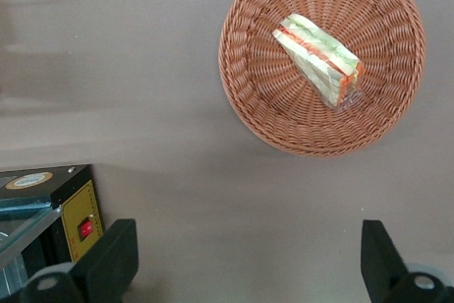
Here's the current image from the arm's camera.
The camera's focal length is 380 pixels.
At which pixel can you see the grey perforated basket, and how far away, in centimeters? not in this picture
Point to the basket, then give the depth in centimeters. <258, 108>, 57.8 centimeters
